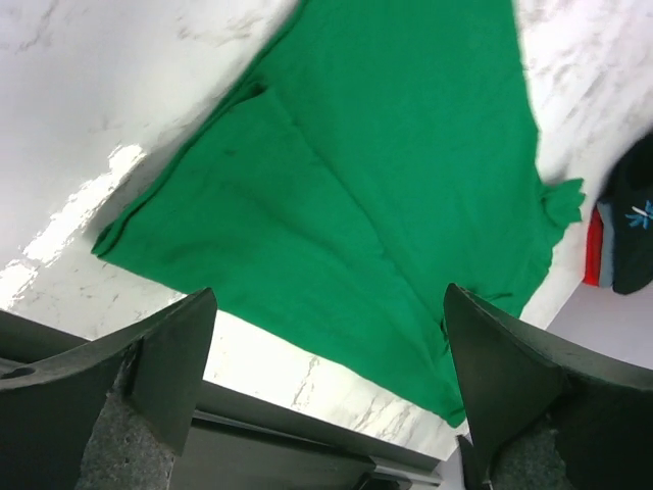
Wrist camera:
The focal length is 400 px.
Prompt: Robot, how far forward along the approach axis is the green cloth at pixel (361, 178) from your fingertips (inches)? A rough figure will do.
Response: 6

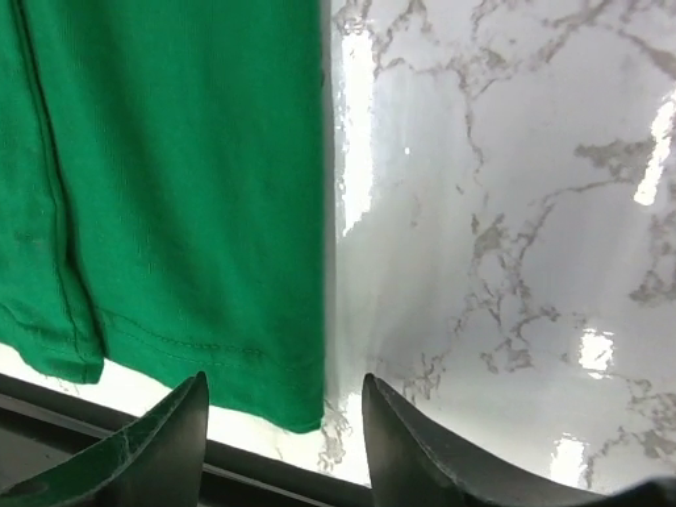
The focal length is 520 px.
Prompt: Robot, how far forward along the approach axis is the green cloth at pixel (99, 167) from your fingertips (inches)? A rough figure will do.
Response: 2

